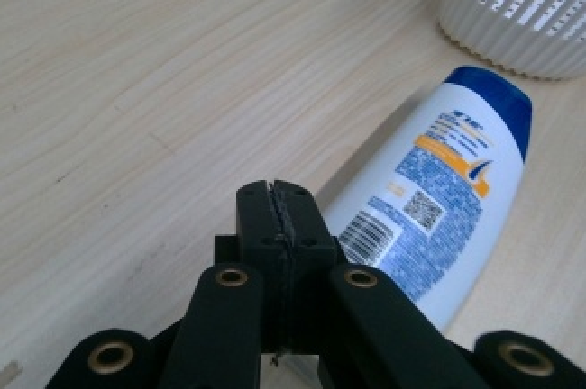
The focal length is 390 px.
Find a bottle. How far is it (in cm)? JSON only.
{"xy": [439, 195], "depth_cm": 15.0}
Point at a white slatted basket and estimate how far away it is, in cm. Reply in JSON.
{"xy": [540, 17], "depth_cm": 20.9}
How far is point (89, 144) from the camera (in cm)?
19.2
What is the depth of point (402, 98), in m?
0.224
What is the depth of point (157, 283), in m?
0.161
